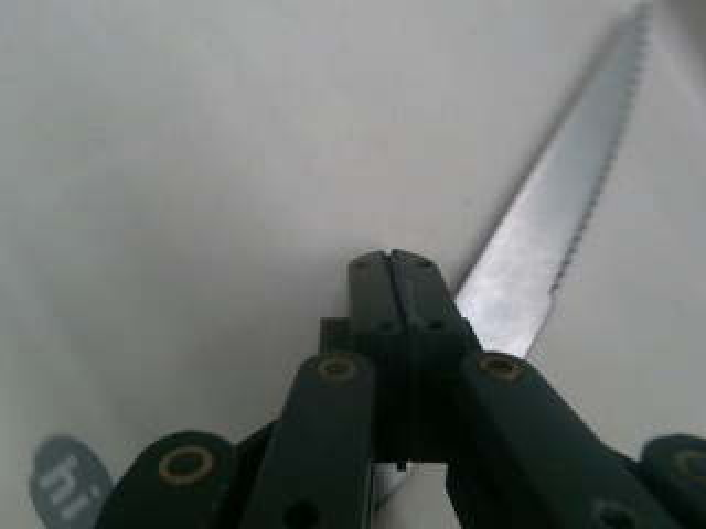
Q: For this photo, is pixel (426, 439) or pixel (457, 221) closer to the camera?
(a) pixel (457, 221) (b) pixel (426, 439)
A: b
Q: Say the depth of pixel (215, 100).
(a) 11.5cm (b) 6.4cm
A: a
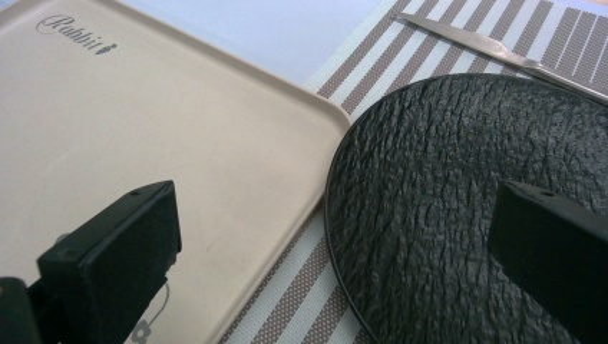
Q: For this photo, is pixel (314, 76) or pixel (455, 154) closer to the camera?
(a) pixel (455, 154) (b) pixel (314, 76)
A: a
Q: Say the depth of pixel (225, 49).
(a) 19.3cm (b) 28.2cm (c) 13.3cm
A: b
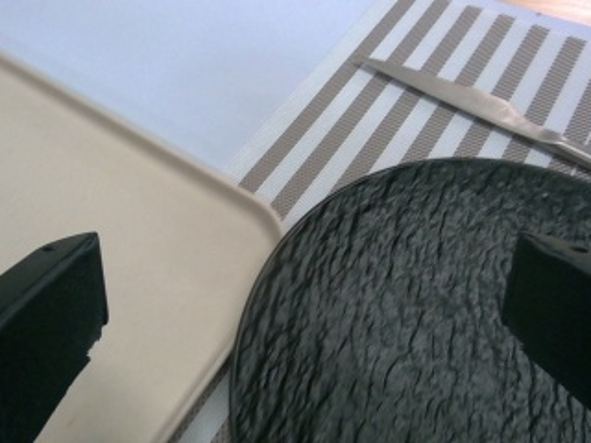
Q: For this photo, is pixel (196, 95) or pixel (250, 218) closer to the camera?
(a) pixel (250, 218) (b) pixel (196, 95)
A: a
Q: Say the depth of pixel (385, 250).
(a) 18.8cm (b) 4.4cm (c) 11.5cm (d) 7.1cm
A: a
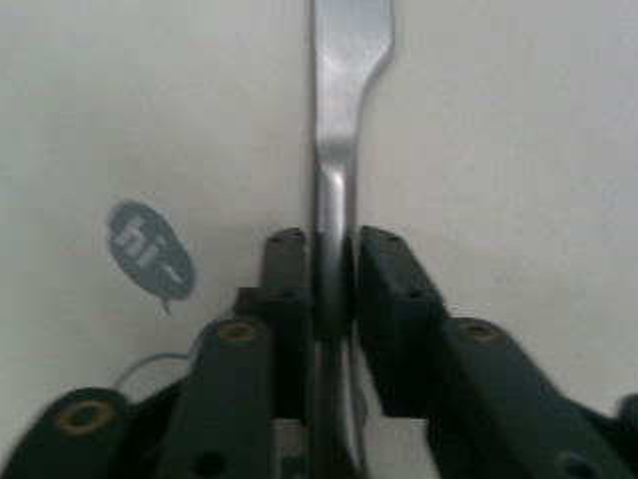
Q: Say the depth of pixel (479, 284).
(a) 24.1cm (b) 51.6cm (c) 5.3cm (d) 11.2cm
A: d
